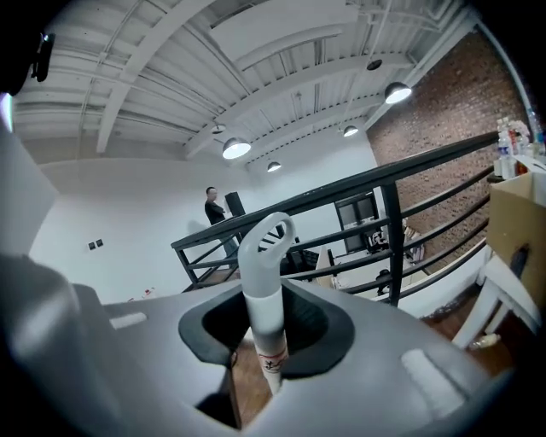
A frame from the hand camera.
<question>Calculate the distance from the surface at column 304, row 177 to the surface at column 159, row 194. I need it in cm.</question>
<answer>516 centimeters</answer>
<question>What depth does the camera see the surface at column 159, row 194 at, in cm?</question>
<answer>192 centimeters</answer>
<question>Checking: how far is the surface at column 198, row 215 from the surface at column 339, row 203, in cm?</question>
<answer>558 centimeters</answer>
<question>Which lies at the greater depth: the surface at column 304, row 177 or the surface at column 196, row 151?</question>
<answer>The surface at column 304, row 177</answer>
